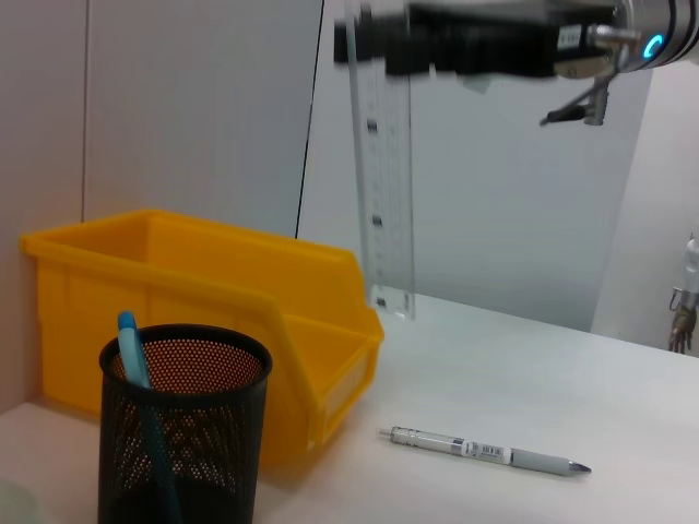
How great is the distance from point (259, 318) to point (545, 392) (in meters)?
0.323

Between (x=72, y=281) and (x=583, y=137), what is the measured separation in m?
0.619

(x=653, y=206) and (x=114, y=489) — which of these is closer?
(x=114, y=489)

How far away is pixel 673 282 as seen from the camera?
2.285 meters

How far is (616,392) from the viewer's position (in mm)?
621

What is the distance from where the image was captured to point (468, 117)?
818 millimetres

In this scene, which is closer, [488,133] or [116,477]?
[116,477]

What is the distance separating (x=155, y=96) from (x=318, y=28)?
0.341 meters

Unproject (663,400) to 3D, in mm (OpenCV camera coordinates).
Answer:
(296, 125, 618)

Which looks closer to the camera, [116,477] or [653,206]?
[116,477]

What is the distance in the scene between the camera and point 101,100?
47.9 cm

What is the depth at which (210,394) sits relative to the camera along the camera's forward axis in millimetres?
297

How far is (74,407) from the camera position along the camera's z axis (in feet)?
1.539

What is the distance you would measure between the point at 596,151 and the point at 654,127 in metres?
1.614

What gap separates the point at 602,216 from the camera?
82.7 cm

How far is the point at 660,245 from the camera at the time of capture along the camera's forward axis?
227.9 cm

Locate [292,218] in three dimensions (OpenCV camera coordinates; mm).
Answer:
(-64, -59, 856)
